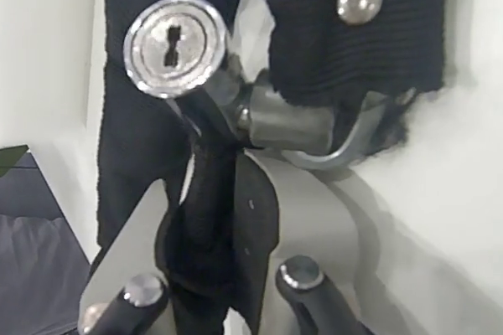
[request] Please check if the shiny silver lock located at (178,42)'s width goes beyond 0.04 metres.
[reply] No
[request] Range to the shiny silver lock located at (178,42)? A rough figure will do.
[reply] 0.09 metres
